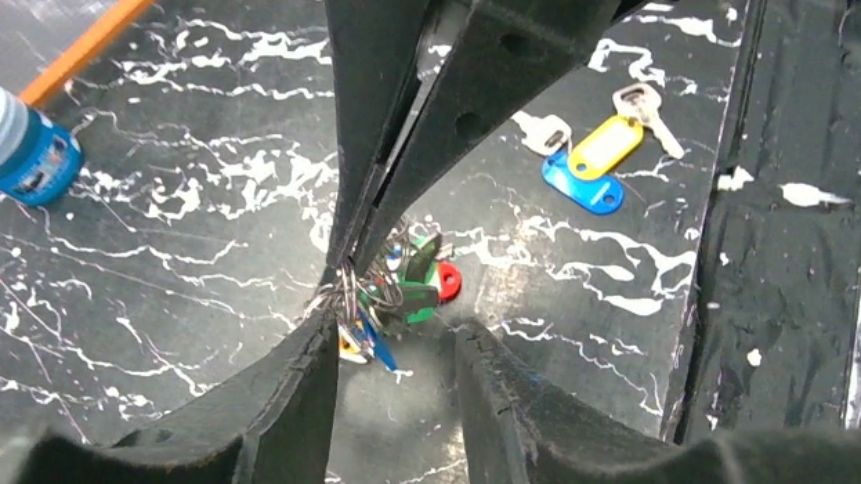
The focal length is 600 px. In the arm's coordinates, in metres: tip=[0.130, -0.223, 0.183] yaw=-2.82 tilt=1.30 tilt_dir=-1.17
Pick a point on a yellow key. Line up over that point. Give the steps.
Yellow key: pixel (611, 141)
Going straight down, the gripper lands at: (485, 416)
Offset right in the picture ~ 0.078 m
Offset up in the picture ~ 0.147 m
Picture right, in the arm's axes = (cos(yaw), sin(yaw)) = (cos(-2.82), sin(-2.82)) = (-0.949, -0.316)
Picture up, in the arm's axes = (-sin(yaw), cos(yaw)) = (0.316, -0.949)
Move = offset right * picture right + offset up * picture up = 0.078 * (-0.949, -0.316) + 0.147 * (0.316, -0.949) = (-0.028, -0.164) m
Target = tip + move = (0.130, -0.223) + (-0.028, -0.164) = (0.102, -0.387) m
Distance to move = sqrt((-0.028)**2 + (-0.164)**2) = 0.166 m
Already lined up (within 0.02 m)? 0.166 >= 0.02, so no
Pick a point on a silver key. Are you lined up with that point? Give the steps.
Silver key: pixel (636, 100)
Going straight down, the gripper lands at: (485, 416)
Offset right in the picture ~ 0.095 m
Offset up in the picture ~ 0.172 m
Picture right, in the arm's axes = (cos(yaw), sin(yaw)) = (cos(-2.82), sin(-2.82)) = (-0.949, -0.316)
Picture up, in the arm's axes = (-sin(yaw), cos(yaw)) = (0.316, -0.949)
Move = offset right * picture right + offset up * picture up = 0.095 * (-0.949, -0.316) + 0.172 * (0.316, -0.949) = (-0.036, -0.193) m
Target = tip + move = (0.130, -0.223) + (-0.036, -0.193) = (0.094, -0.416) m
Distance to move = sqrt((-0.036)**2 + (-0.193)**2) = 0.196 m
Lined up (within 0.02 m)? 0.196 >= 0.02, so no
